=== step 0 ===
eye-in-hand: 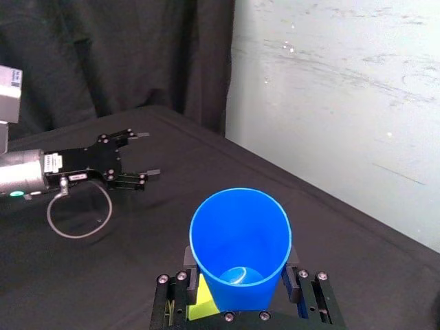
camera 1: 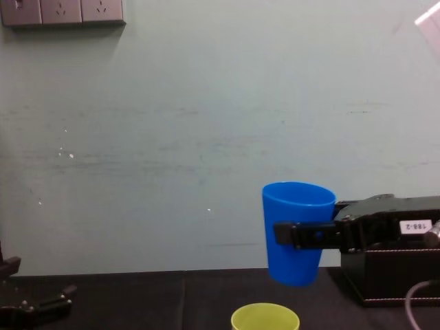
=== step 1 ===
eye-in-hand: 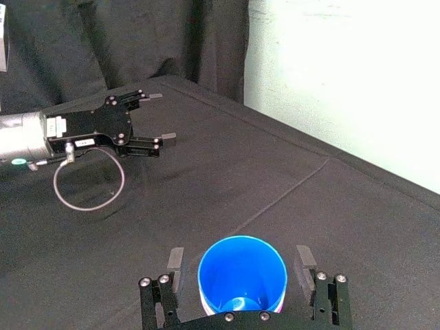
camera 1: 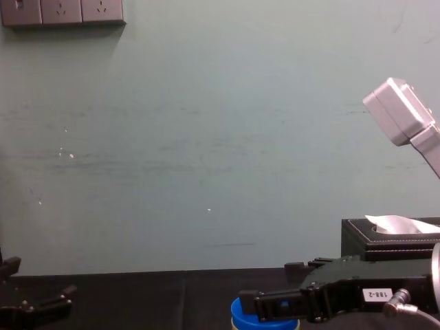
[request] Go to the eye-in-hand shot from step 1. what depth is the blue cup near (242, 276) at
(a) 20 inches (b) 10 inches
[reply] b
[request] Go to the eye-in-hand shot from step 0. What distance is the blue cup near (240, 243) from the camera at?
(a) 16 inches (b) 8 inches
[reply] b
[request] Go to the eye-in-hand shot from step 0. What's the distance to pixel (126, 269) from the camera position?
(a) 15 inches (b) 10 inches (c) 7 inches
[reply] a
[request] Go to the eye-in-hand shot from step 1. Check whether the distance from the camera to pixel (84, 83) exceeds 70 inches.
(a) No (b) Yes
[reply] a
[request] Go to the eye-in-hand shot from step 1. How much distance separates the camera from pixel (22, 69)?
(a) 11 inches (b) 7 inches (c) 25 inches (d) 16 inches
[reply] c
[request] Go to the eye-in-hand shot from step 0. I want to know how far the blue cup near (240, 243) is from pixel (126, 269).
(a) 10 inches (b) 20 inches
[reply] a
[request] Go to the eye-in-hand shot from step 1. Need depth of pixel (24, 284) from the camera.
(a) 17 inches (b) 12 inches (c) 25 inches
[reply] b
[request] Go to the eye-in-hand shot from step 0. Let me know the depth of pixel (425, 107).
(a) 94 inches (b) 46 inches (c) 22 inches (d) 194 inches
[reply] c
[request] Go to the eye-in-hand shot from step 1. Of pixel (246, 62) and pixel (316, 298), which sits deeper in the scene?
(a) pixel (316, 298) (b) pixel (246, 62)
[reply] b
